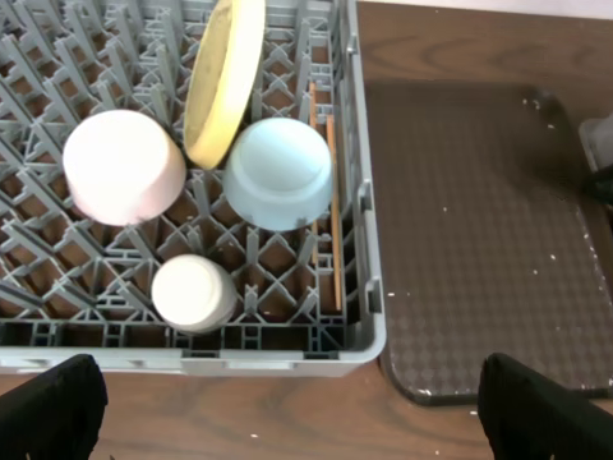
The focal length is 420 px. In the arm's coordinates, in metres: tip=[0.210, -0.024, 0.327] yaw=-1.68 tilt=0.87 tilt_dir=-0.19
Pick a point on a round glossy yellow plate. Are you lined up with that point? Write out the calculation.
Round glossy yellow plate: pixel (229, 53)
Spot straight below the gripper: (250, 401)
Offset right in the image: about -0.033 m
Offset up in the image: about 0.260 m
Image right, in the arm's axes = (cos(yaw), sin(yaw)) = (cos(-1.68), sin(-1.68)) = (-0.109, -0.994)
Image up, in the arm's axes = (-sin(yaw), cos(yaw)) = (0.994, -0.109)
Move = offset right * image right + offset up * image up = -0.033 * (-0.109, -0.994) + 0.260 * (0.994, -0.109) = (0.262, 0.004) m
New position = tip + move = (0.210, -0.024) + (0.262, 0.004) = (0.472, -0.020) m
Distance to move = sqrt(0.262^2 + 0.004^2) = 0.262 m
Lined up (within 0.02 m)? 0.262 >= 0.02, so no
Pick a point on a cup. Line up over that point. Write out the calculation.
Cup: pixel (124, 164)
Spot straight below the gripper: (250, 401)
Offset right in the image: about -0.128 m
Offset up in the image: about 0.201 m
Image right, in the arm's axes = (cos(yaw), sin(yaw)) = (cos(-1.68), sin(-1.68)) = (-0.109, -0.994)
Image up, in the arm's axes = (-sin(yaw), cos(yaw)) = (0.994, -0.109)
Move = offset right * image right + offset up * image up = -0.128 * (-0.109, -0.994) + 0.201 * (0.994, -0.109) = (0.214, 0.105) m
New position = tip + move = (0.210, -0.024) + (0.214, 0.105) = (0.424, 0.081) m
Distance to move = sqrt(0.214^2 + 0.105^2) = 0.238 m
Lined up before moving (within 0.02 m)? 0.238 >= 0.02, so no
